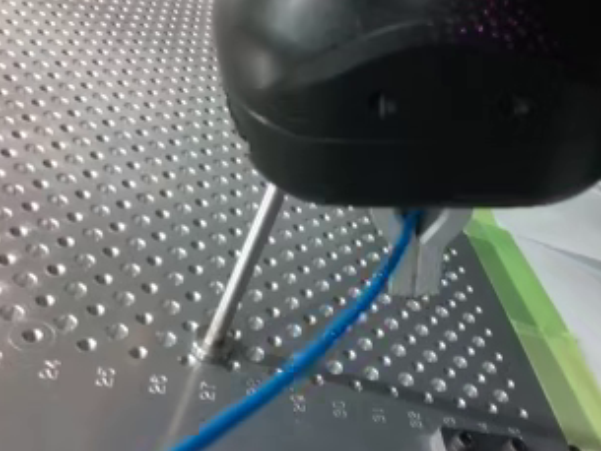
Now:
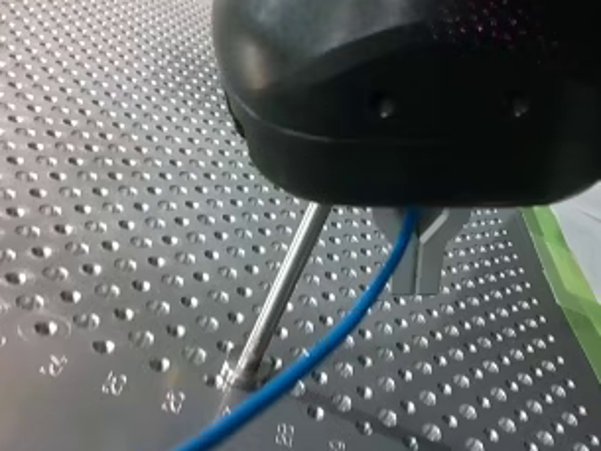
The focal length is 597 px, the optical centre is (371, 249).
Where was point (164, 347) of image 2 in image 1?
[138, 336]
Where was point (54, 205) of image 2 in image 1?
[2, 207]
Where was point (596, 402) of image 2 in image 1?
[499, 323]
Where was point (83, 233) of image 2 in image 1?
[38, 233]
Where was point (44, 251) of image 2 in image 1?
[8, 257]
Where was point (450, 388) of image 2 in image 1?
[382, 332]
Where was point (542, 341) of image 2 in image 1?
[455, 274]
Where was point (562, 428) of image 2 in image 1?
[473, 350]
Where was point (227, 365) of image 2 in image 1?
[196, 344]
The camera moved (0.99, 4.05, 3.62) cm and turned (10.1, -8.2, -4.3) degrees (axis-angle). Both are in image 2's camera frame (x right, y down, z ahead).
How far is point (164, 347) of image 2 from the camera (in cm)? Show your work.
Same point in image 1: (138, 336)
Lens distortion: small
Without the rotation = (138, 336) rotated by (-10.1, 8.2, 4.3) degrees = (215, 426)
Parallax in y = 426 - 347 = 79 px
Pixels from centre = 426 - 249 = 177 px
Depth = (focal length × move down - pixels from centre × move ahead) / parallax = (597 × 4.05 - 177 × 3.62) / 79 = (2417.85 - 640.74) / 79 = 1777.11 / 79 = 22.5 cm
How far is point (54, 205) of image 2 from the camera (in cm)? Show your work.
Same point in image 1: (2, 207)
Lens distortion: small
Without the rotation = (2, 207) rotated by (-10.1, 8.2, 4.3) degrees = (111, 289)
Parallax in y = 289 - 205 = 84 px
Pixels from centre = 289 - 249 = 40 px
Depth = (focal length × move down - pixels from centre × move ahead) / parallax = (597 × 4.05 - 40 × 3.62) / 84 = (2417.85 - 144.8) / 84 = 2273.05 / 84 = 27.1 cm
